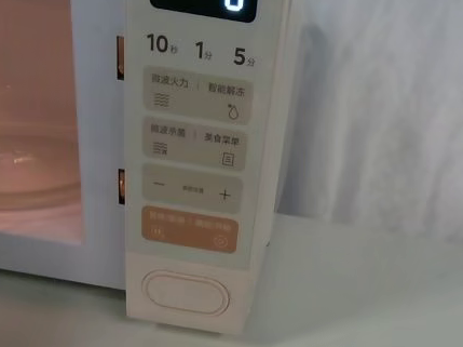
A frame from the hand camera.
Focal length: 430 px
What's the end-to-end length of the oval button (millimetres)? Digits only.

55

